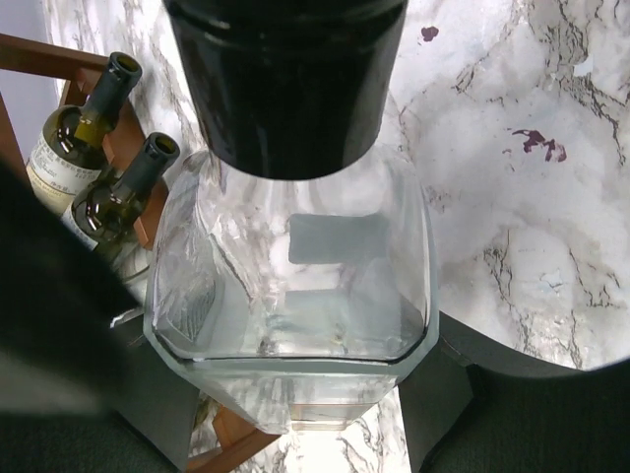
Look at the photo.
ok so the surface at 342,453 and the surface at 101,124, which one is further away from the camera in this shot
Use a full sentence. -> From the camera's viewpoint, the farther of the surface at 342,453 and the surface at 101,124 is the surface at 101,124.
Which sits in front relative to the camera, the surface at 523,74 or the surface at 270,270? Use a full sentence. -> Checking the surface at 523,74 against the surface at 270,270, the one with less depth is the surface at 270,270.
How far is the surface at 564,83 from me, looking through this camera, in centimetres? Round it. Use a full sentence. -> Looking through the camera, the surface at 564,83 is about 17 centimeters away.
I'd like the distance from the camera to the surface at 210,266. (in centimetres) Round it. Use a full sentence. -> Along the camera's viewing axis, the surface at 210,266 is 8 centimeters out.
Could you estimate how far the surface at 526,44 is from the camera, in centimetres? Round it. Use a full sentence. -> The depth of the surface at 526,44 is 18 centimeters.
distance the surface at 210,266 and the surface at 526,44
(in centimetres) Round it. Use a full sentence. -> In the real scene, the surface at 210,266 and the surface at 526,44 are separated by 18 centimeters, point to point.
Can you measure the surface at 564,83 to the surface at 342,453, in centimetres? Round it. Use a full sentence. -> The 3D distance between the surface at 564,83 and the surface at 342,453 comes to 27 centimeters.
